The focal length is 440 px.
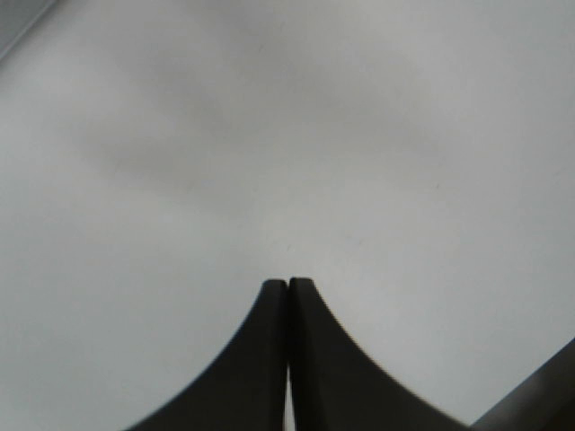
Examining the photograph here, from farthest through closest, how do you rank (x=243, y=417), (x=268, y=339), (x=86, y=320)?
(x=86, y=320) > (x=268, y=339) > (x=243, y=417)

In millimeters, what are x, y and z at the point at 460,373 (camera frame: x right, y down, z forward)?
(100, 103, 257)

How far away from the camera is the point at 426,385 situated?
0.839 feet

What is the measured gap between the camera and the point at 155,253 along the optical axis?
0.717ft

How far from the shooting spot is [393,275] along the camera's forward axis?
23.8 cm

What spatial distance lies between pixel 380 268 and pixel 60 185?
0.163 meters

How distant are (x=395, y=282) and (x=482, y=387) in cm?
8.9

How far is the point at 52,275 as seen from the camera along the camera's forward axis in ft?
0.704

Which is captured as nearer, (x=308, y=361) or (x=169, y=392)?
(x=308, y=361)

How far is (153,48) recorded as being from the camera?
0.198m

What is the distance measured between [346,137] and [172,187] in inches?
3.46

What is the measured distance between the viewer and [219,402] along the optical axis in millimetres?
65

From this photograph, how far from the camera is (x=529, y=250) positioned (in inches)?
9.68

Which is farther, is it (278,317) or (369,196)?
(369,196)

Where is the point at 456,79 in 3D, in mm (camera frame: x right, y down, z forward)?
(85, -58, 221)

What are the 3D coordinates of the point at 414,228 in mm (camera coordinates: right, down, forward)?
(68, 17, 234)

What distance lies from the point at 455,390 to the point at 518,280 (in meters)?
0.073

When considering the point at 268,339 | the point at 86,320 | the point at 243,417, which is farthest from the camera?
the point at 86,320

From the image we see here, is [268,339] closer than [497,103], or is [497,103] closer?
[268,339]

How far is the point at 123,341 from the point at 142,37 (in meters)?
0.148

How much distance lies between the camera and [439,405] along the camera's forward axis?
0.859ft

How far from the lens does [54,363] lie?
22.5cm
